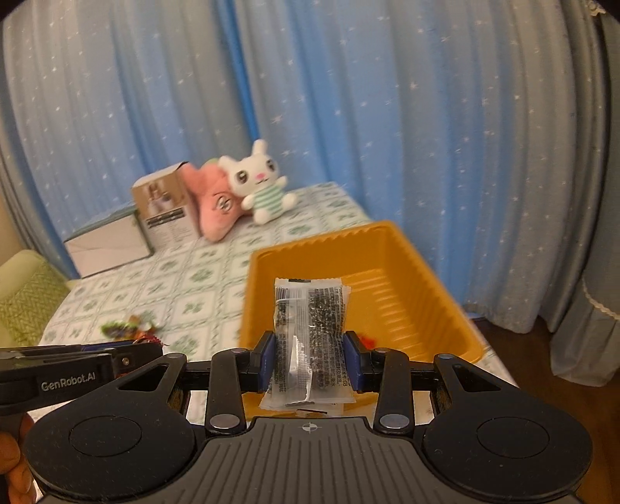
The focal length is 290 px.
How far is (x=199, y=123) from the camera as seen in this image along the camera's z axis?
78.8cm

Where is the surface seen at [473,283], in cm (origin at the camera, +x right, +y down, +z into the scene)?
(69.9, 6.2, 109.3)

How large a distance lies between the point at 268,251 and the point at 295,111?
50.6 cm

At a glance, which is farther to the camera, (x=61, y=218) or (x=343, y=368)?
(x=61, y=218)

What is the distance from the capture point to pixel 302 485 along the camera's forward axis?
0.040 m

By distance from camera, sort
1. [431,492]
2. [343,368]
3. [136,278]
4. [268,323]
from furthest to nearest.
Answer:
[136,278]
[268,323]
[343,368]
[431,492]

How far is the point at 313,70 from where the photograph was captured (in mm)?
685

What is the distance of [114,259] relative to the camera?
65.1 cm

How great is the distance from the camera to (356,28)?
0.602 m

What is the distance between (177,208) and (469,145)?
0.871 meters

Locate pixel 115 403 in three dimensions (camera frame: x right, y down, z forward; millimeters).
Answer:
(-48, 34, 55)

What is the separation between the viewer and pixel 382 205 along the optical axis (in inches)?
36.19

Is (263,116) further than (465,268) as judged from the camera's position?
No

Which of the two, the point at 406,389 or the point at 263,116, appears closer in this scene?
the point at 406,389

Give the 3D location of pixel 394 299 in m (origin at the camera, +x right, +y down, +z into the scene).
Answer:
(0.114, 0.041, 0.374)

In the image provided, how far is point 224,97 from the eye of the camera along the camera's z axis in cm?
68.3

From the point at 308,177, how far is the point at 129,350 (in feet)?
2.522

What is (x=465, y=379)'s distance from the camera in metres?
0.075

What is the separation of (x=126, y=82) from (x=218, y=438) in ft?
3.811

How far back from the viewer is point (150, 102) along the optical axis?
29.01 inches

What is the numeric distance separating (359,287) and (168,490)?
1.276 ft

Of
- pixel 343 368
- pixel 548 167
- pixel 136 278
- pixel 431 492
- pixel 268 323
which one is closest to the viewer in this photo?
pixel 431 492

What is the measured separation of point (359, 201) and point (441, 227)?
0.948 ft
